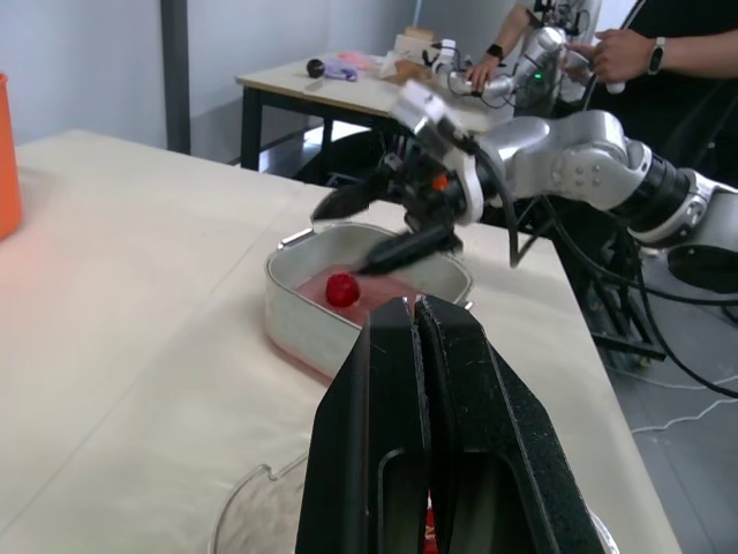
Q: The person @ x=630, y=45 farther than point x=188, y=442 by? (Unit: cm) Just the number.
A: 58.4
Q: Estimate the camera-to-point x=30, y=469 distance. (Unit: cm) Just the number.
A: 26.3
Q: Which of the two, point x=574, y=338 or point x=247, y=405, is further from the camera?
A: point x=574, y=338
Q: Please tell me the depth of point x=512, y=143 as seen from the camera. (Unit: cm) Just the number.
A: 35.5
